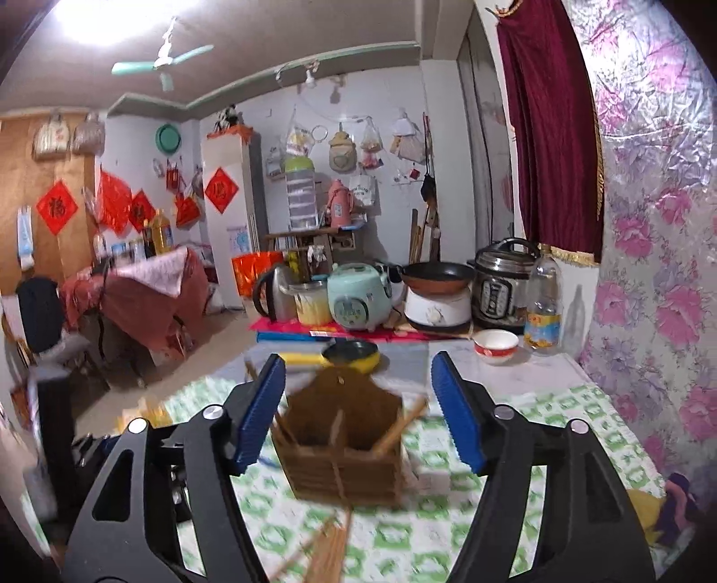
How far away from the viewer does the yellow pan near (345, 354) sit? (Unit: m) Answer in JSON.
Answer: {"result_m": 0.694}
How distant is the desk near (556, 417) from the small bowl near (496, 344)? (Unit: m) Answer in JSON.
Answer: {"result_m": 0.273}
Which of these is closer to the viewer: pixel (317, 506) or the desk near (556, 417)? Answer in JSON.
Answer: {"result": "pixel (317, 506)"}
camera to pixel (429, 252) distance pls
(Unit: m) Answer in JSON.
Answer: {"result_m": 2.274}
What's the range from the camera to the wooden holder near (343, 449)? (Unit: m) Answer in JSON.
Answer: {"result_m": 0.261}
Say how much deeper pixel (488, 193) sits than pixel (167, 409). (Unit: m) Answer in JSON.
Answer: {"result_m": 1.529}
